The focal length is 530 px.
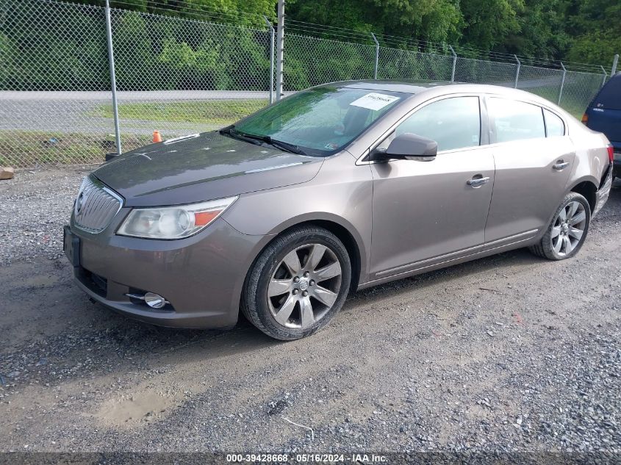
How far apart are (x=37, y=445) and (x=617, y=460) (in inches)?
108

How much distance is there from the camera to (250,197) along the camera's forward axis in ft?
10.3

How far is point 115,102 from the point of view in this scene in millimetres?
8211

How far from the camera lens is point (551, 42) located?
4100 cm

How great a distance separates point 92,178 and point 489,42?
1483 inches

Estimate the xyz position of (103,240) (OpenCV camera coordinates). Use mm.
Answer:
(-1197, 47, 3074)

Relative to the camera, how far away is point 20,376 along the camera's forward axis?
299 cm

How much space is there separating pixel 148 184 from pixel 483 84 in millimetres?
2944

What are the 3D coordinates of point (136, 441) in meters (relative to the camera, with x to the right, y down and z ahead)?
(-0.83, 1.00, 2.54)

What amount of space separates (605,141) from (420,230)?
2854 mm

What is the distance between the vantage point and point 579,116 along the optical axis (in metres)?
20.1

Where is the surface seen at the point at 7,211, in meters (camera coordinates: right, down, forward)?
(-3.38, -0.23, 5.93)

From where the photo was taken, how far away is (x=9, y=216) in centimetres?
577

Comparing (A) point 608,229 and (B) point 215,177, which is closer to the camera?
(B) point 215,177

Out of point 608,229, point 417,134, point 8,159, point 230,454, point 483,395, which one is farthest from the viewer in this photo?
point 8,159

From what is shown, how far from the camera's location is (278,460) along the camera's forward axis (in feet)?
8.07

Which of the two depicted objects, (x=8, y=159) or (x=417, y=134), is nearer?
(x=417, y=134)

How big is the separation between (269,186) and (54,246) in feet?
9.06

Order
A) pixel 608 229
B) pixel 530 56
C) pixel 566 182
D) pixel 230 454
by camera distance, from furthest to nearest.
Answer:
pixel 530 56 > pixel 608 229 > pixel 566 182 > pixel 230 454

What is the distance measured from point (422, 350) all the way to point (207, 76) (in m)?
15.0

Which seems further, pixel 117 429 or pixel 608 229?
pixel 608 229

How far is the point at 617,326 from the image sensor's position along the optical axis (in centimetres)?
396

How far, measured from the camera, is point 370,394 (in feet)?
9.80
